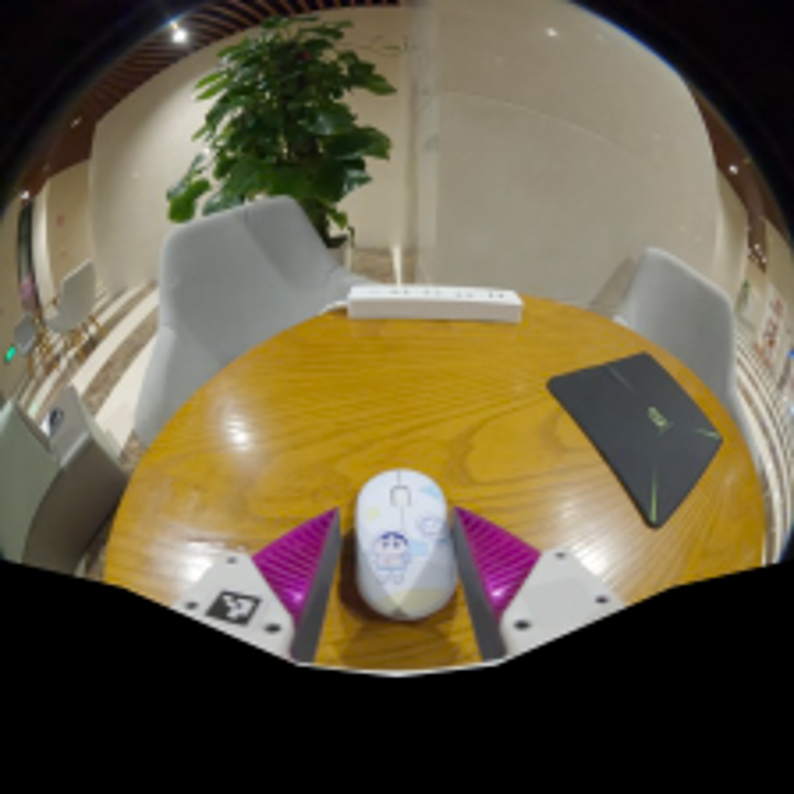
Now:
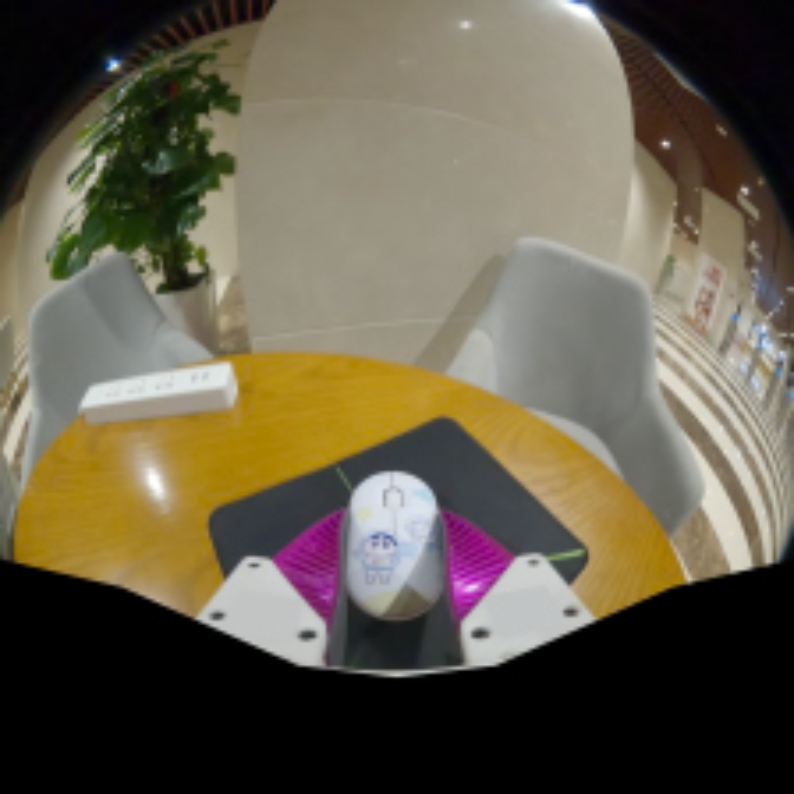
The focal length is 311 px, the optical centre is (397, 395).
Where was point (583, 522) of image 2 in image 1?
[715, 424]
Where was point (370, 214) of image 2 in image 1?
[545, 208]
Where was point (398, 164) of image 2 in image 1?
[566, 173]
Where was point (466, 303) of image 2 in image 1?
[604, 294]
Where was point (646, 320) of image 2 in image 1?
[731, 331]
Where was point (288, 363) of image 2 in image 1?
[541, 303]
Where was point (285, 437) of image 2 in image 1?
[568, 345]
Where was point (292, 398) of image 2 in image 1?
[559, 324]
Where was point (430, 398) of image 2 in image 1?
[634, 342]
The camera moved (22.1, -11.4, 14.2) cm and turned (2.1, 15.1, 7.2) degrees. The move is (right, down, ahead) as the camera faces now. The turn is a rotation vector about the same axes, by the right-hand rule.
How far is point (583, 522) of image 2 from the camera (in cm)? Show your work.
In image 1: (715, 424)
Lens distortion: too large to triangulate
Depth by eye ≈ 22.2 cm
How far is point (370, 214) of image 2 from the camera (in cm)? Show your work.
In image 1: (545, 208)
Lens distortion: too large to triangulate
Depth by eye ≈ 64.2 cm
